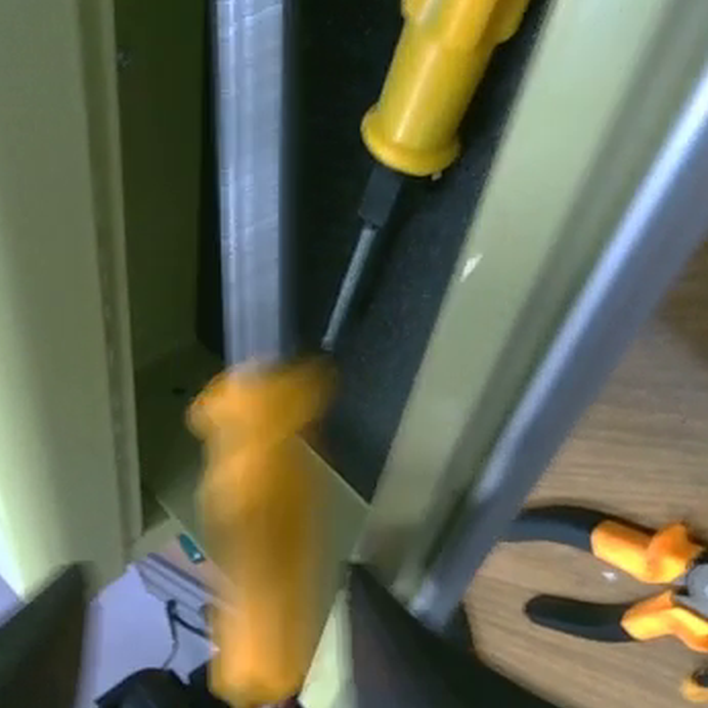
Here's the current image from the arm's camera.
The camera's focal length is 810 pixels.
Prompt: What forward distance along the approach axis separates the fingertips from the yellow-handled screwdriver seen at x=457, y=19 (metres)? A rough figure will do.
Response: 0.07 metres

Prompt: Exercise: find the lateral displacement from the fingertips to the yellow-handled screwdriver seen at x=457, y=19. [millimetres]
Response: 42 millimetres to the right

